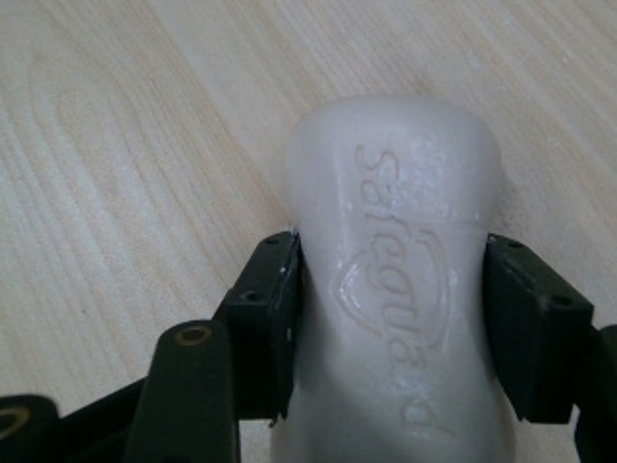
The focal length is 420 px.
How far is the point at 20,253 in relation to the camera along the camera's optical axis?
0.397ft

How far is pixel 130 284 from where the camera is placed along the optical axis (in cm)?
11.7

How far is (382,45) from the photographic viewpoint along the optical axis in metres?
0.13

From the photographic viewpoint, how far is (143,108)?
12.7 cm

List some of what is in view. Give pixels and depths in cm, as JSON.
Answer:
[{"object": "white soap bar", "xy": [392, 251], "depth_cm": 7.7}]

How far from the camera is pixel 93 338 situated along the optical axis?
115 millimetres

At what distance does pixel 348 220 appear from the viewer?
0.08 m

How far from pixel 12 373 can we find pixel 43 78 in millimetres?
84

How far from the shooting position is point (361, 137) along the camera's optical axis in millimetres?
81

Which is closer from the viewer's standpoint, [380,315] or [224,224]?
[380,315]

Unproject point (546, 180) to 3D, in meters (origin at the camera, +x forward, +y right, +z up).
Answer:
(0.115, 0.069, 0.015)

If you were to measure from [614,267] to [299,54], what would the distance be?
110 mm

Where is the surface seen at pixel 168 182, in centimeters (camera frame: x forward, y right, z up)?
(12.2, -3.9, 1.4)

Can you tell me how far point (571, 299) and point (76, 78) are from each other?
141 mm

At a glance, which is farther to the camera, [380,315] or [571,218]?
[571,218]

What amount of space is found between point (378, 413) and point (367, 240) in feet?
0.10

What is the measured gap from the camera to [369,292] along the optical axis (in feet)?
0.25
